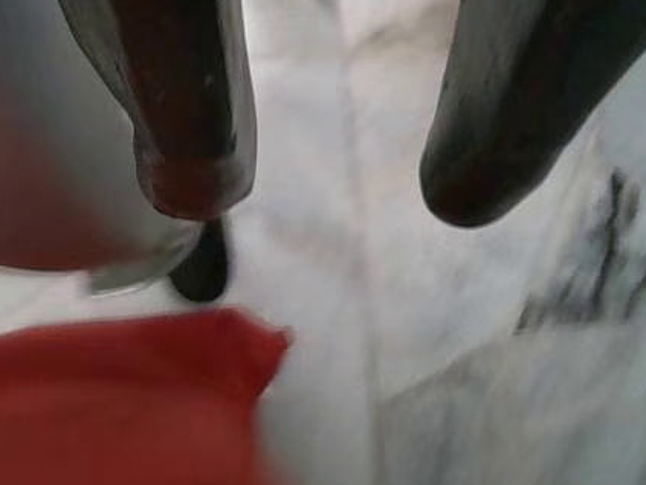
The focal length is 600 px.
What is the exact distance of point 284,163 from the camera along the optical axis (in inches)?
23.35

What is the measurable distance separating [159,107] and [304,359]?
1.730 ft

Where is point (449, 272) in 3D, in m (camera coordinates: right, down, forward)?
(0.125, 0.029, 0.607)

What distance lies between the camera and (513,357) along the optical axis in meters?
0.60

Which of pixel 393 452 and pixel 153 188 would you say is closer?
pixel 153 188

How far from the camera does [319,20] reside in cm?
61.2

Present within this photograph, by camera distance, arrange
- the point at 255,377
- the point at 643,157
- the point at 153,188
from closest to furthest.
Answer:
the point at 153,188 → the point at 255,377 → the point at 643,157

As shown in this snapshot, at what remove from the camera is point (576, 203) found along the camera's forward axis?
632mm

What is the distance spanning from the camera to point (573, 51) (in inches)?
2.40

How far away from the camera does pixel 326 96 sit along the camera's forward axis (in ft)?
1.98

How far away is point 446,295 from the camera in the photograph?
604 millimetres

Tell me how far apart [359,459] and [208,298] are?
8.13 inches

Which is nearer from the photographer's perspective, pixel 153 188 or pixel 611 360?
pixel 153 188

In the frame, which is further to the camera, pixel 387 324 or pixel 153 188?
pixel 387 324

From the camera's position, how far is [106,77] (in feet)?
0.21

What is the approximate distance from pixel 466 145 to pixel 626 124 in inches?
25.66

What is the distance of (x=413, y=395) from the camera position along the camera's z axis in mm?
589

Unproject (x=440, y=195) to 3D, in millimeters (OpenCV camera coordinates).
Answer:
(19, -8, 97)

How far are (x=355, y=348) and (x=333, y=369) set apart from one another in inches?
1.13

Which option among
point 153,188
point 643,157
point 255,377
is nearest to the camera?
point 153,188

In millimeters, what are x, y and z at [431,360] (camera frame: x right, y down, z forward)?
(104, 114, 595)

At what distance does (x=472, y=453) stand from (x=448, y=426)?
0.03 meters

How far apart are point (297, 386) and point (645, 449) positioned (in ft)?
1.14
